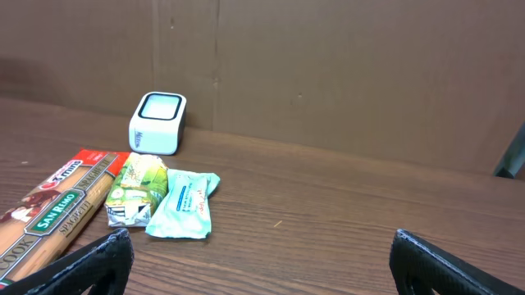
The forward distance from the fingertips along the approach axis to the teal packet is 7.4 inches.
The approach depth from the fingertips to the spaghetti pack at (41,225) is about 5.7 inches.
With respect to the fingers, the spaghetti pack at (41,225) is located on the left.
To bring the tool in line with the teal packet, nudge it left.
